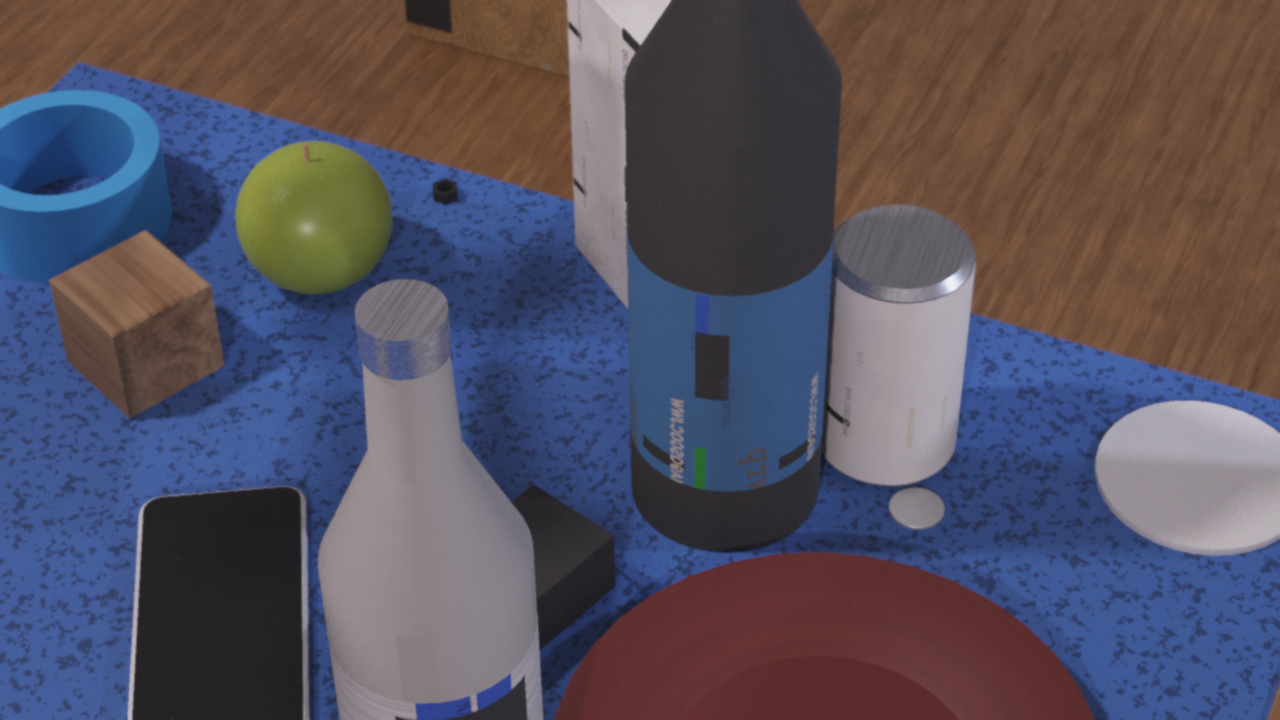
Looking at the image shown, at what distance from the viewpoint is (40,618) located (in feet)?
3.602

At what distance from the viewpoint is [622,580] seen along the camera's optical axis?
1111mm

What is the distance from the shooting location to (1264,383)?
2.389 metres

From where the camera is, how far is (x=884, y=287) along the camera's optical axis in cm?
107.2

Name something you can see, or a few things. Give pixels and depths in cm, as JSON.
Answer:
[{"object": "bottle", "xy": [425, 542], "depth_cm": 83.2}, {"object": "nut", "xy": [445, 191], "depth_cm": 131.8}]

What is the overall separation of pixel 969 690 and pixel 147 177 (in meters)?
0.501

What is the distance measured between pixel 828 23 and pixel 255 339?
5.575 feet

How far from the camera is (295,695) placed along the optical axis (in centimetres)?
105.3

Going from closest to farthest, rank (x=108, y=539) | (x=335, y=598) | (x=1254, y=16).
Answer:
(x=335, y=598), (x=108, y=539), (x=1254, y=16)

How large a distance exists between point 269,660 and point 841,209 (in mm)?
1593

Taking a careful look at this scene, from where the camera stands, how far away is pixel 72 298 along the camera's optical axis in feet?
3.849

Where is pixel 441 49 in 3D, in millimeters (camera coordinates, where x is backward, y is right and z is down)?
(-2808, -226, -353)

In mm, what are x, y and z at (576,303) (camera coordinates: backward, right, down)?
(-1251, -32, -29)

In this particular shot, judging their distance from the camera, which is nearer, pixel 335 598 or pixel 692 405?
pixel 335 598

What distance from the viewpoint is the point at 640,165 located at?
999 mm

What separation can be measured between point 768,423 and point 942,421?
0.333 ft

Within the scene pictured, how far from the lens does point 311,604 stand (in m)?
1.102

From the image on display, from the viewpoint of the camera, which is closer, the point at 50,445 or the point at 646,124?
the point at 646,124
